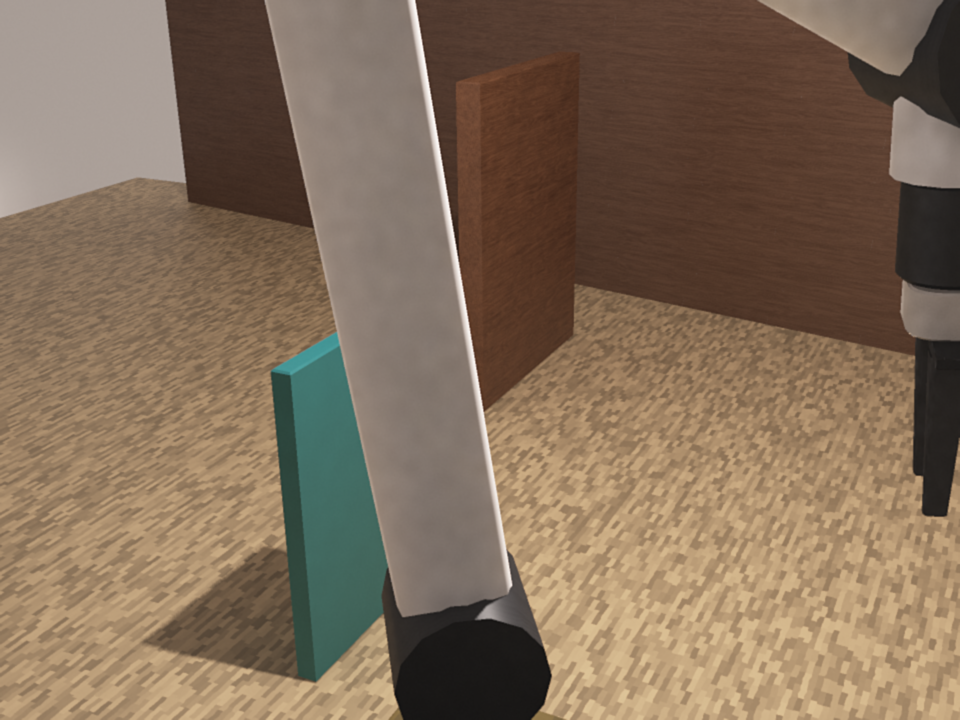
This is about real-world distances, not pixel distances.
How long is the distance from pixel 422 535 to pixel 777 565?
2.19 metres

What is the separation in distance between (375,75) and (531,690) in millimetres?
339

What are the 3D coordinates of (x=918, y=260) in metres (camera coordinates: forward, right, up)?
(0.591, 0.235, 0.053)

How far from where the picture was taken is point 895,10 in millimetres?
521

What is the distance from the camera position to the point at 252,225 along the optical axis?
5.47m

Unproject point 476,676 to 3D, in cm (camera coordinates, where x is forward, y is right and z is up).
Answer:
(60.0, -0.2, -17.2)

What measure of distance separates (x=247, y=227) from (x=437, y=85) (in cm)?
133.2

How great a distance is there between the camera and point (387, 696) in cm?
219.2

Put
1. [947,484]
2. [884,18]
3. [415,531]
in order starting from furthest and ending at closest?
[947,484], [415,531], [884,18]

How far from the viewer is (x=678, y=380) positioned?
3.63 metres

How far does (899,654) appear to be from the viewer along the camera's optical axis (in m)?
2.29

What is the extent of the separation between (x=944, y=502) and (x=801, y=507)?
232.2 centimetres

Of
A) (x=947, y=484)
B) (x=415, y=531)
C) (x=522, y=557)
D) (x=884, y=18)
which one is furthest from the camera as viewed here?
(x=522, y=557)

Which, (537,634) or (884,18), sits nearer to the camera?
(884,18)

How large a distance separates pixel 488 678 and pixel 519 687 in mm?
19

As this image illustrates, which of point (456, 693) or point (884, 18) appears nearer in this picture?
point (884, 18)

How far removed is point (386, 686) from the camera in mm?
2220

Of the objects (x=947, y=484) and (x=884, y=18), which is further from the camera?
(x=947, y=484)

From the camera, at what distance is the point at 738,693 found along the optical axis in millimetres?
2188

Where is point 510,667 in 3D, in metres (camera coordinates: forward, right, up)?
(0.601, 0.017, -0.167)

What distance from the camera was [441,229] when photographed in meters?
0.53

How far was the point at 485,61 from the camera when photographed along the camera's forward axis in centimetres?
448.6

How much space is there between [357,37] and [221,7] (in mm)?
5209
